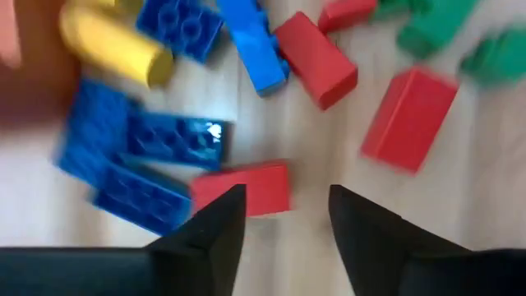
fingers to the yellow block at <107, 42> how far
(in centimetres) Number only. 14.6
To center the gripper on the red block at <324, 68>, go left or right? right
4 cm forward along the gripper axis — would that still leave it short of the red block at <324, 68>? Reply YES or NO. YES.
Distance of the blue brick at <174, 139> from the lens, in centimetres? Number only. 17.4
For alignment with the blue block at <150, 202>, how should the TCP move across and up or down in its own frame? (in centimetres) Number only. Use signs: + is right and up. [-8.7, -3.8]
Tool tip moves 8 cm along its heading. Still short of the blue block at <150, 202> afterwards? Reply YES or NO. NO.
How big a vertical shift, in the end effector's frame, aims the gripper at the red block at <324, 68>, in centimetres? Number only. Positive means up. 4.7
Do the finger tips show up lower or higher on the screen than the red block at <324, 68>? Lower.
